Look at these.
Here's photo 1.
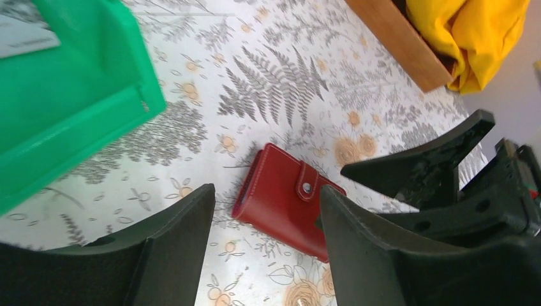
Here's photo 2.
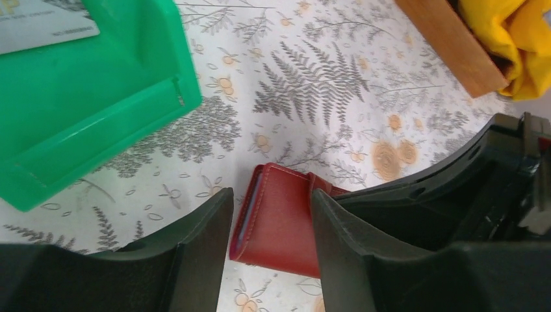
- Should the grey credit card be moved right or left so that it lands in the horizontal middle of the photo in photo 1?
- Right
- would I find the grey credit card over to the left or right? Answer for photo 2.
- Left
